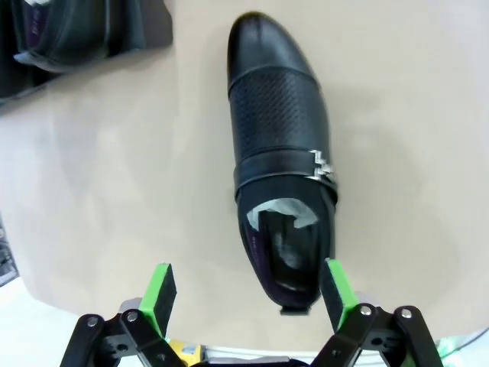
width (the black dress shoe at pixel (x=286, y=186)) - 7.6 centimeters.
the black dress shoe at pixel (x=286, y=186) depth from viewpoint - 19.4 centimeters.
